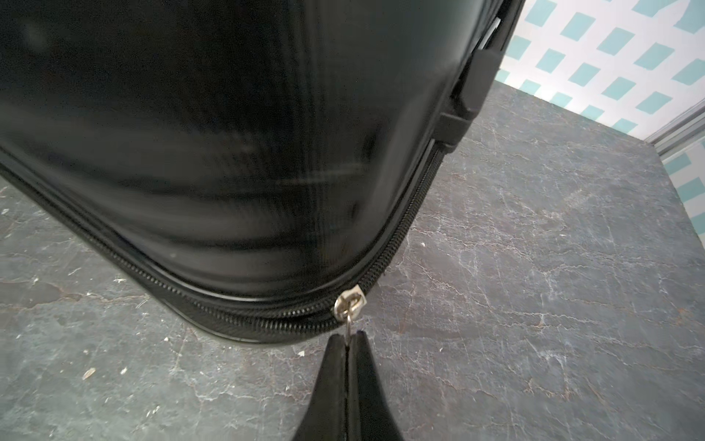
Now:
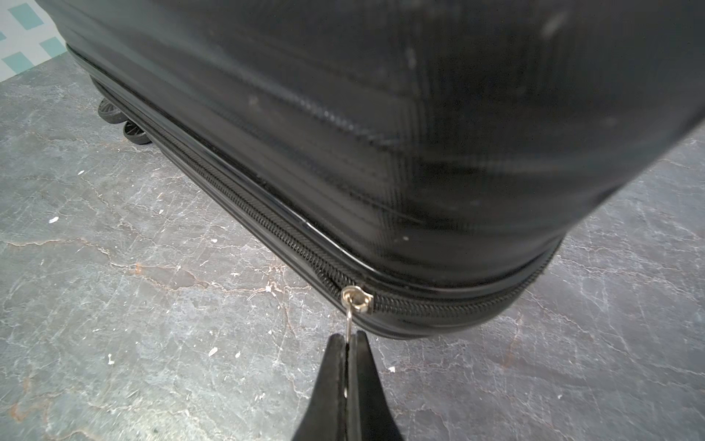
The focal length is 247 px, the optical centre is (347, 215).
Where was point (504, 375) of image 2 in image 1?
[400, 340]
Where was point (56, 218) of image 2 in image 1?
out of view
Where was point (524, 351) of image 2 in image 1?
[416, 317]
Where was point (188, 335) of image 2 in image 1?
[51, 360]
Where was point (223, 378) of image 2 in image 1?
[103, 401]
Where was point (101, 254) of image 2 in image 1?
out of view
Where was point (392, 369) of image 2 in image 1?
[302, 354]
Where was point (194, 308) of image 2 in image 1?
[59, 326]
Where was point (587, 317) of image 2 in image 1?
[462, 282]
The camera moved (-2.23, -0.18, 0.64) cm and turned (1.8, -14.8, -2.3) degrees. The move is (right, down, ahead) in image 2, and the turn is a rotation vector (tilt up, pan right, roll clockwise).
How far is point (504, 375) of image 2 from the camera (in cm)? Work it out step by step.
Same point in image 1: (400, 340)
Lens distortion: small, but non-square pixels can throw off triangulation
Depth ≈ 17.2 cm
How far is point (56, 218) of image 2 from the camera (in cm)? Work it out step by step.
Same point in image 1: out of view, so can't triangulate
Depth ≈ 25.2 cm
